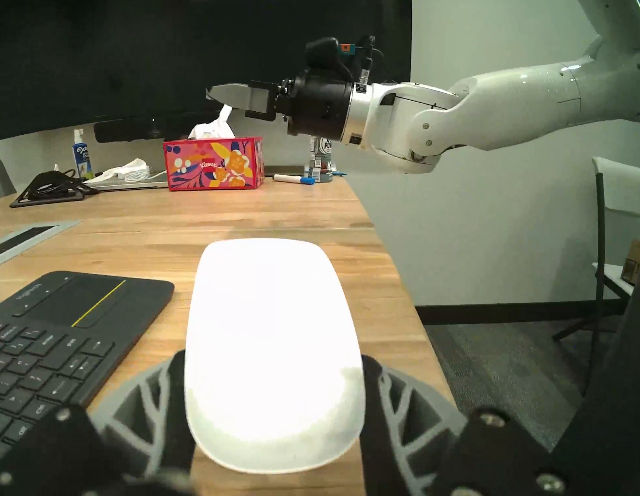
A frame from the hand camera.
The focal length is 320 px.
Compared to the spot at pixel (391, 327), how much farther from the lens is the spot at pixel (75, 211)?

about 351mm

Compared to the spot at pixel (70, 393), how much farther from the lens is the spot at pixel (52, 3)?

about 704mm

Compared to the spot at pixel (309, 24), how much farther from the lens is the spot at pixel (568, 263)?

about 461mm

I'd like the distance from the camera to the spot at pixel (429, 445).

about 73mm

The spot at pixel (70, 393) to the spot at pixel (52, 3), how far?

about 1440mm

